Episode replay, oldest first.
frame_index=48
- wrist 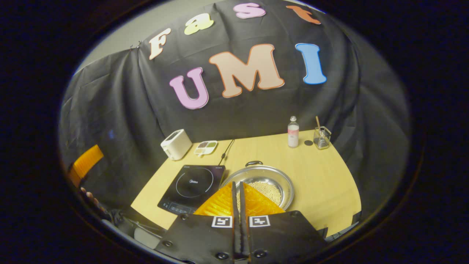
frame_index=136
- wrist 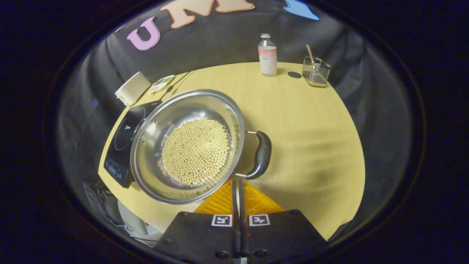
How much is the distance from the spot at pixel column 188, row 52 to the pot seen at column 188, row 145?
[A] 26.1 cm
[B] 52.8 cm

[B] 52.8 cm

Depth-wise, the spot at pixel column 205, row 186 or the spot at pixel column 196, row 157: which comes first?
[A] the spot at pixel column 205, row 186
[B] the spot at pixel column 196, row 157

[A] the spot at pixel column 205, row 186

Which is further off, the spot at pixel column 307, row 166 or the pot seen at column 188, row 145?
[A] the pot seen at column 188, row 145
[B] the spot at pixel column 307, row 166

[A] the pot seen at column 188, row 145

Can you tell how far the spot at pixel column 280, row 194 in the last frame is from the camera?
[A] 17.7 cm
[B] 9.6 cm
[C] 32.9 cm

[A] 17.7 cm

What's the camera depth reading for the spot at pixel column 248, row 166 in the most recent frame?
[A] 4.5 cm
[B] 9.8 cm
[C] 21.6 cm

[C] 21.6 cm

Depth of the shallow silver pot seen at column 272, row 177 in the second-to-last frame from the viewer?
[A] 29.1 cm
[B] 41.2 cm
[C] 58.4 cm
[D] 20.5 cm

[B] 41.2 cm

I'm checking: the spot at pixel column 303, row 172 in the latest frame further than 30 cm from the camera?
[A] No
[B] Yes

[A] No

